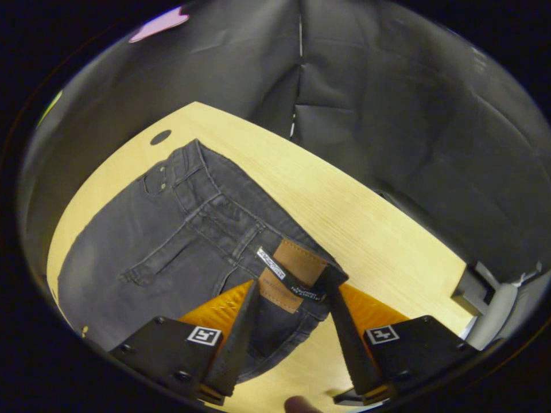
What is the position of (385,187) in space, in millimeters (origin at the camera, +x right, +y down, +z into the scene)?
(642, -130, 958)

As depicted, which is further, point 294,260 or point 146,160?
point 146,160

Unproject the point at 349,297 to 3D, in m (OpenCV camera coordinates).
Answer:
(0.046, 0.066, 0.100)

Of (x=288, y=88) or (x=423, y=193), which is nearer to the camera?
(x=288, y=88)

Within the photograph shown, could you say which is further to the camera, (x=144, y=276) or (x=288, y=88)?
(x=288, y=88)

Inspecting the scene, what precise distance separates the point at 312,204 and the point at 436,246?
146 mm

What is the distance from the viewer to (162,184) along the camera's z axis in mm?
199

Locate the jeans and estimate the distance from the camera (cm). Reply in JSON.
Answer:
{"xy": [152, 253], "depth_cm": 14.8}

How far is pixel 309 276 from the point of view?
0.121m

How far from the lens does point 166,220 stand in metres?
0.166

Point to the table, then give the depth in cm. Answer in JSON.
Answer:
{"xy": [381, 229], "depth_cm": 15.7}

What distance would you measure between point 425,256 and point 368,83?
0.737 meters

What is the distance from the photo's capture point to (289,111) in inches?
28.26

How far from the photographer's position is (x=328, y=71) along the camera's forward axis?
525 mm

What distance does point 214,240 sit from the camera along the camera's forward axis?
150 millimetres

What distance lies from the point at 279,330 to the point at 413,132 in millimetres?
873

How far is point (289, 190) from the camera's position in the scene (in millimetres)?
192

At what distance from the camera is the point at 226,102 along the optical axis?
50.0cm

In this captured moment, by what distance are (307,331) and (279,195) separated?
144 mm
